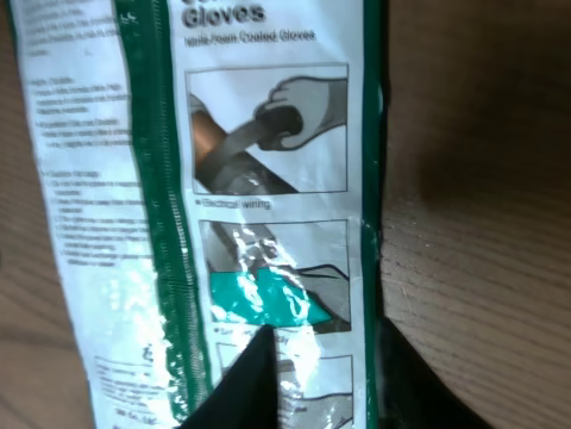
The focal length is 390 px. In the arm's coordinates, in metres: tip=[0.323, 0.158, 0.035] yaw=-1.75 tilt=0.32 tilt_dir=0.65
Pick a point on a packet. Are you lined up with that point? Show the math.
Packet: at (204, 100)
Where the gripper would land: (343, 296)
Error right in the image ≈ -0.044 m
Error up in the image ≈ 0.063 m
Image right, in the arm's axes = (cos(yaw), sin(yaw)) = (cos(-1.75), sin(-1.75)) = (-0.178, -0.984)
Image up, in the arm's axes = (-sin(yaw), cos(yaw)) = (0.984, -0.178)
Move = error right * image right + error up * image up = -0.044 * (-0.178, -0.984) + 0.063 * (0.984, -0.178) = (0.070, 0.032) m
Goal = tip + move = (0.323, 0.158) + (0.070, 0.032) = (0.393, 0.190) m
Length of the move = sqrt(0.070^2 + 0.032^2) = 0.077 m
Lined up (within 0.02 m)? 0.077 >= 0.02, so no
